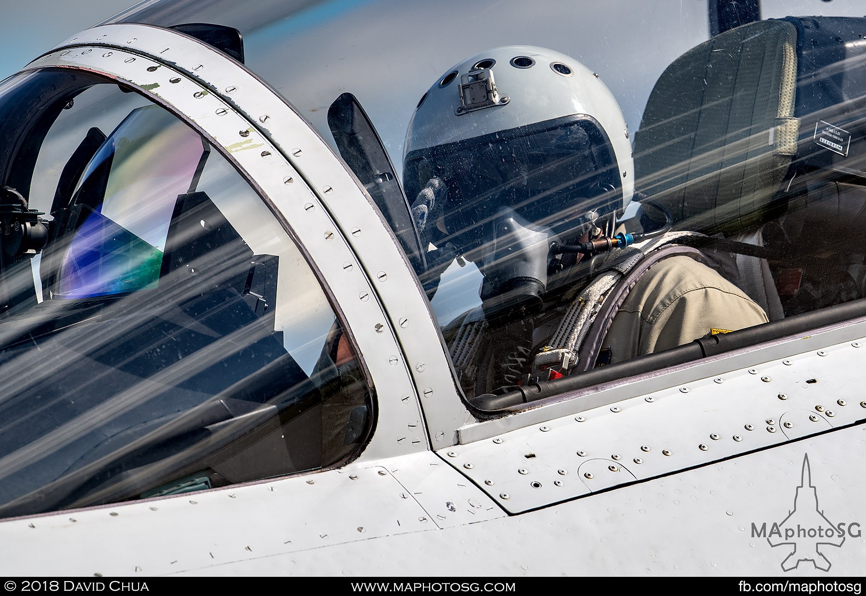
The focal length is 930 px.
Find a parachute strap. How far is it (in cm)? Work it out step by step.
Pixel: (599, 304)
Endpoints: (533, 380), (670, 232)
Size in pixels = √((670 − 533)² + (380 − 232)²) = 202 px
True size ≈ 24.0 cm
Distance from the camera = focal length × true size ÷ size in pixels = 930 × 24.0 ÷ 202 = 110.5 cm
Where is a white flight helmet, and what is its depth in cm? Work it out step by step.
Pixel: (515, 162)
Endpoints: (482, 298), (567, 56)
Size in pixels = √((567 − 482)² + (298 − 56)²) = 256 px
True size ≈ 31.4 cm
Distance from the camera = focal length × true size ÷ size in pixels = 930 × 31.4 ÷ 256 = 114.1 cm
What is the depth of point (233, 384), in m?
0.856
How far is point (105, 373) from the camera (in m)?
0.840
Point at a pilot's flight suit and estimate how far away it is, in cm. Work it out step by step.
Pixel: (609, 323)
Endpoints: (455, 362), (736, 287)
Size in pixels = √((736 − 455)² + (362 − 287)²) = 291 px
True size ≈ 34.2 cm
Distance from the camera = focal length × true size ÷ size in pixels = 930 × 34.2 ÷ 291 = 109.3 cm
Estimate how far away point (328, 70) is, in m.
0.985
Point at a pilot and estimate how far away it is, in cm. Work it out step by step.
Pixel: (549, 228)
Endpoints: (445, 74), (635, 354)
Size in pixels = √((635 − 445)² + (354 − 74)²) = 338 px
True size ≈ 40.6 cm
Distance from the camera = focal length × true size ÷ size in pixels = 930 × 40.6 ÷ 338 = 111.7 cm
